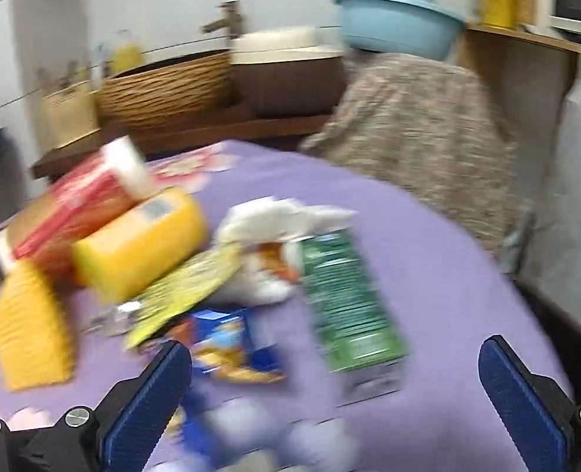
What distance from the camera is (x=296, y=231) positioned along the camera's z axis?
278mm

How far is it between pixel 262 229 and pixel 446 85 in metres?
0.629

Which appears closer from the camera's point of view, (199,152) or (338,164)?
(199,152)

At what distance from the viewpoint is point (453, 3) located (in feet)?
3.062

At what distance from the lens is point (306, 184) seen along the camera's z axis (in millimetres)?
423

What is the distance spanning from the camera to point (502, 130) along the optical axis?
803mm

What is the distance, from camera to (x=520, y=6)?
0.722 meters

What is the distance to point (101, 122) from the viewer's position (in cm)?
94.5

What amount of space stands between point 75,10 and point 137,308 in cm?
117.2

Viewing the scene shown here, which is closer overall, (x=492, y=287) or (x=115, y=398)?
(x=115, y=398)

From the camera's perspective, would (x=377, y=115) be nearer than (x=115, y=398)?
No

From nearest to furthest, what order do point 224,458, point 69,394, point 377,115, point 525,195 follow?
point 224,458 < point 69,394 < point 377,115 < point 525,195

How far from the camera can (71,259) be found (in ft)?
0.935

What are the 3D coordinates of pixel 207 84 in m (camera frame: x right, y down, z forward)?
(-0.197, -0.342, 0.758)

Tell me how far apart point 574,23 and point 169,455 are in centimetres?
103.2

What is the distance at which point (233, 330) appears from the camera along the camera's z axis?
0.187 metres

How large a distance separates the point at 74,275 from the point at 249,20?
997mm

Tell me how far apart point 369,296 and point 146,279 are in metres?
0.176

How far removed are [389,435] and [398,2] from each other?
789 mm

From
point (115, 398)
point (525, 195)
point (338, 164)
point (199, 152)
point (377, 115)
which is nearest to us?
point (115, 398)

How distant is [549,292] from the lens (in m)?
0.597

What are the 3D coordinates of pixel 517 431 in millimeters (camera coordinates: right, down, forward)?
(56, 51, 69)

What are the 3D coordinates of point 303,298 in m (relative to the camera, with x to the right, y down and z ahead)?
(0.010, 0.050, 0.284)
